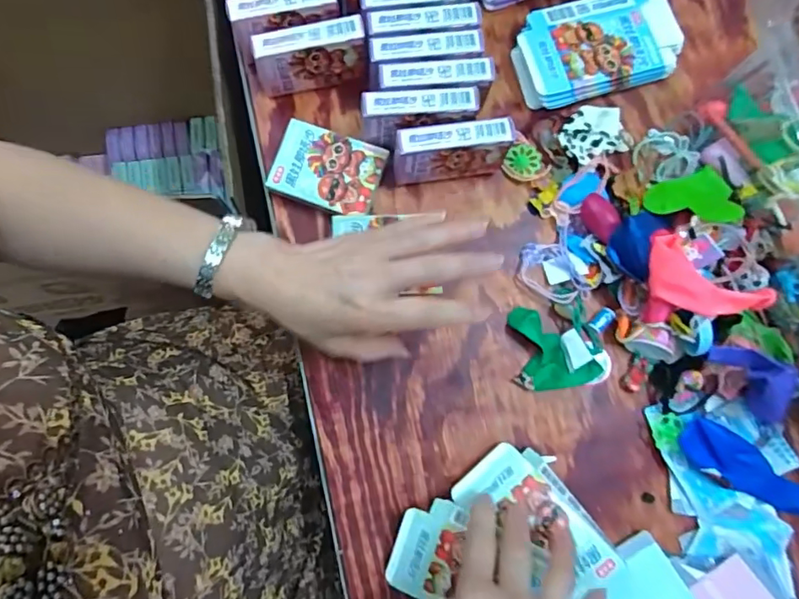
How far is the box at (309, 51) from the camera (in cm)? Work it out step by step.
Opposite edges: (255, 68), (366, 46)
Physical span ≈ 10.0 cm
Span in the image = √((366 − 255)² + (68 − 46)²) = 113 px
Focal length ≈ 540 px
Distance from the camera = focal length × physical span / span in the image = 540 × 10.0 / 113 = 47.8 cm
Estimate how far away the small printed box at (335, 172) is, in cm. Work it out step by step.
Opposite edges: (276, 152), (378, 186)
Physical span ≈ 9.5 cm
Span in the image = √((378 − 276)² + (186 − 152)²) = 108 px
Distance from the camera = focal length × physical span / span in the image = 540 × 9.5 / 108 = 47.5 cm
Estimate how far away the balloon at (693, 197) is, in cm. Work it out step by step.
Opposite edges: (642, 197), (744, 213)
Physical span ≈ 8.6 cm
Span in the image = √((744 − 642)² + (213 − 197)²) = 103 px
Distance from the camera = focal length × physical span / span in the image = 540 × 8.6 / 103 = 45.1 cm
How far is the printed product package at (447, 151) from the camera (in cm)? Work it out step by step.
Opposite edges: (393, 156), (515, 141)
Physical span ≈ 10.4 cm
Span in the image = √((515 − 393)² + (156 − 141)²) = 123 px
Distance from the camera = focal length × physical span / span in the image = 540 × 10.4 / 123 = 45.7 cm
